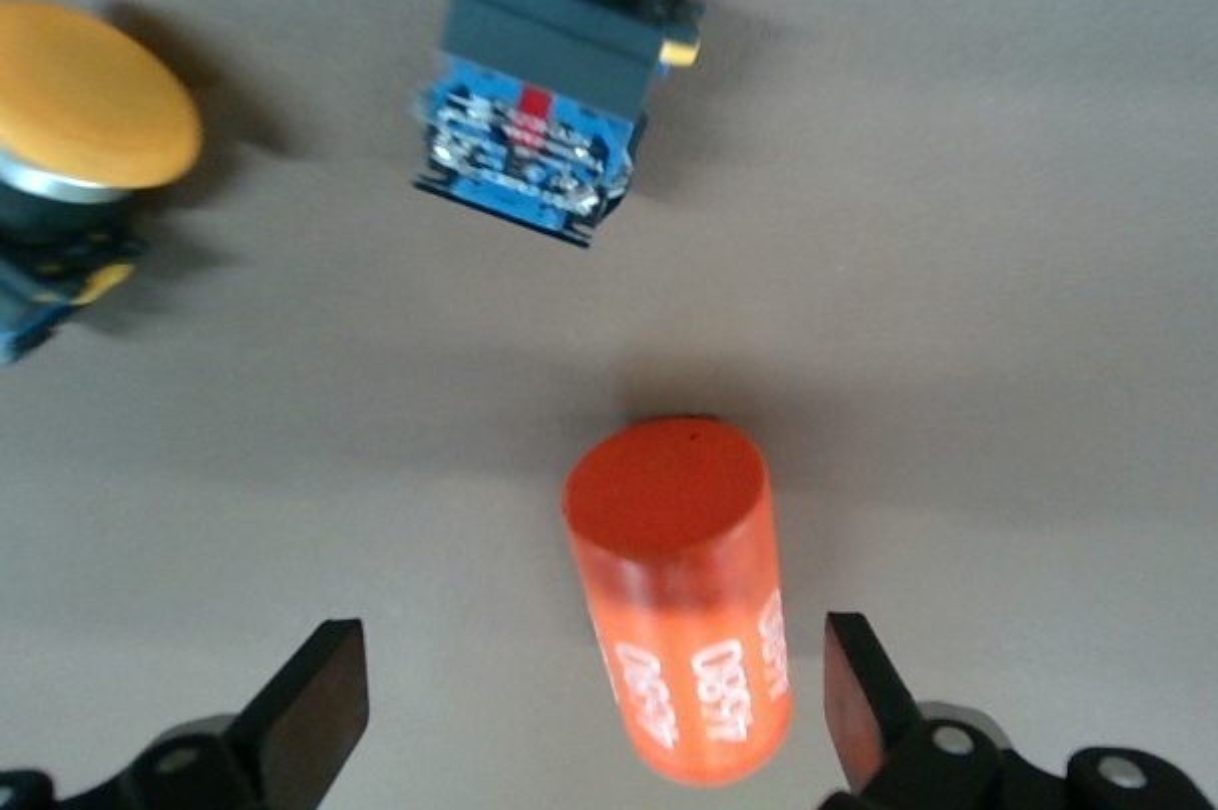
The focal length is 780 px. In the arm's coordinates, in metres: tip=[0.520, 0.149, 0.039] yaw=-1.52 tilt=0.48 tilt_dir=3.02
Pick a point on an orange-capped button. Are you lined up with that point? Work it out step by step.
Orange-capped button: at (91, 113)
Going straight down, the gripper lands at: (604, 603)
Offset right in the picture ~ -0.089 m
Offset up in the picture ~ 0.103 m
Picture right, in the arm's axes = (cos(yaw), sin(yaw)) = (cos(-1.52), sin(-1.52)) = (0.051, -0.999)
Picture up, in the arm's axes = (-sin(yaw), cos(yaw)) = (0.999, 0.051)
Move = offset right * picture right + offset up * picture up = -0.089 * (0.051, -0.999) + 0.103 * (0.999, 0.051) = (0.098, 0.094) m
New position = tip + move = (0.520, 0.149) + (0.098, 0.094) = (0.618, 0.243) m
Length of the move = sqrt(0.098**2 + 0.094**2) = 0.136 m
Lined up (within 0.02 m)? 0.136 >= 0.02, so no
